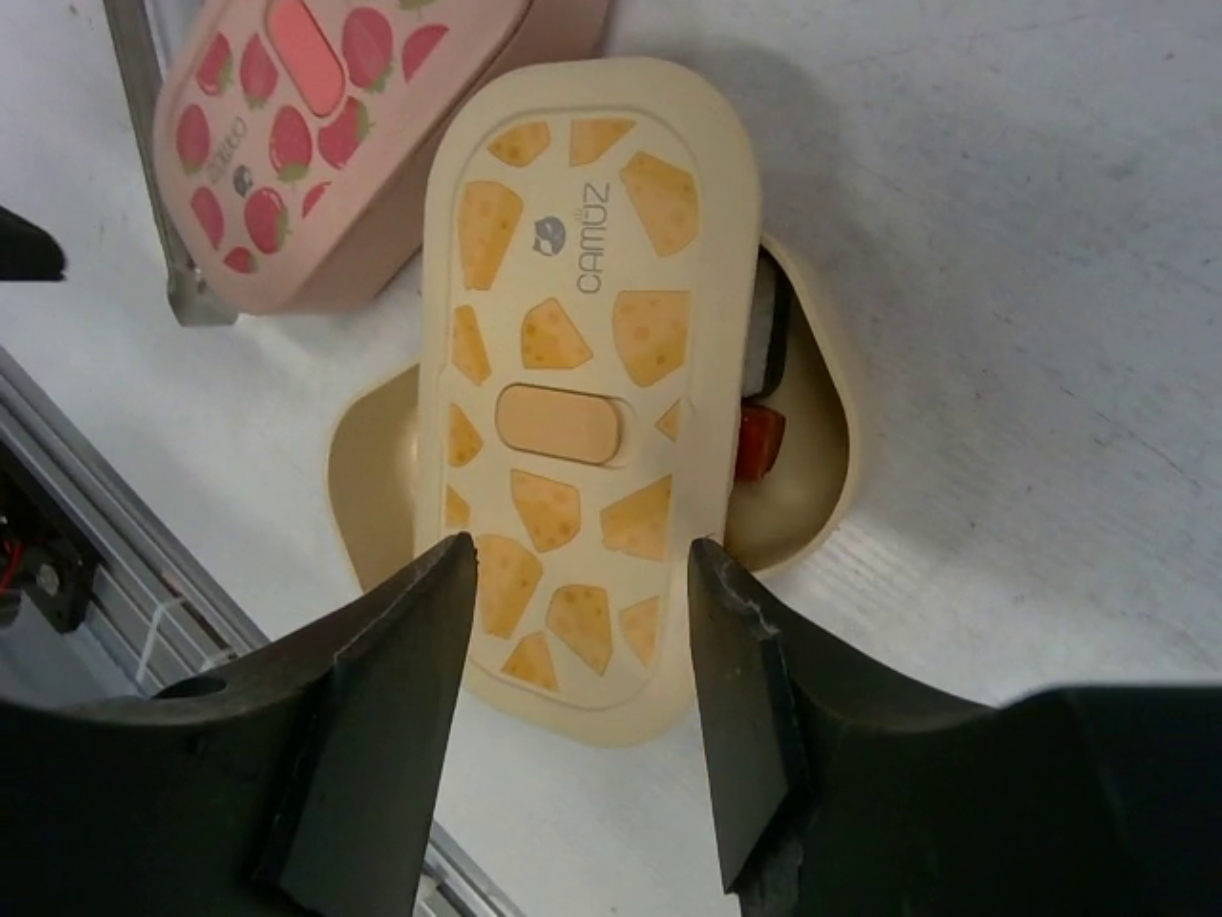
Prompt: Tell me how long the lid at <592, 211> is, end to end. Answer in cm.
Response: 18.7 centimetres

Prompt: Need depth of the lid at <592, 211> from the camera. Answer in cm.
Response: 19.6 centimetres

